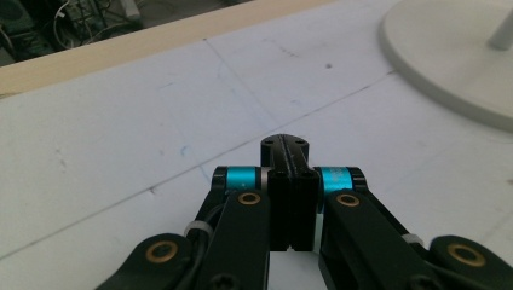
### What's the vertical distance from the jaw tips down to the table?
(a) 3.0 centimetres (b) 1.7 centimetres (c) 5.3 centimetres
c

